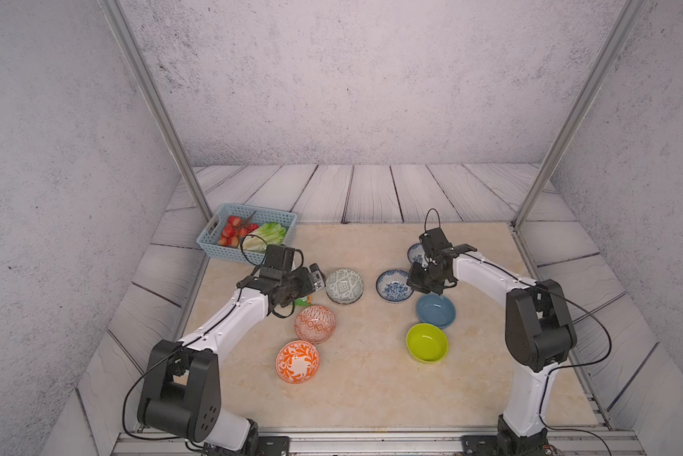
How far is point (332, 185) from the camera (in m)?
1.144
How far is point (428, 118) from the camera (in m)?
0.963
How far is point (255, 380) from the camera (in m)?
0.867
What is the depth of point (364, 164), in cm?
108.0
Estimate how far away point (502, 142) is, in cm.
101.6
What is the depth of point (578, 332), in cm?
96.1
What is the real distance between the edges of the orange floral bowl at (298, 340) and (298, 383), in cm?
11.0
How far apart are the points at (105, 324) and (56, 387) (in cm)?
14.7
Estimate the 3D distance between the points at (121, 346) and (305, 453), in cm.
50.7
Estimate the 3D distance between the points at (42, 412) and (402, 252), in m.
0.974
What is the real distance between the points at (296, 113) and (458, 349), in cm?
82.9
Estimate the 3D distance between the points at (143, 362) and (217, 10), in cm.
90.2
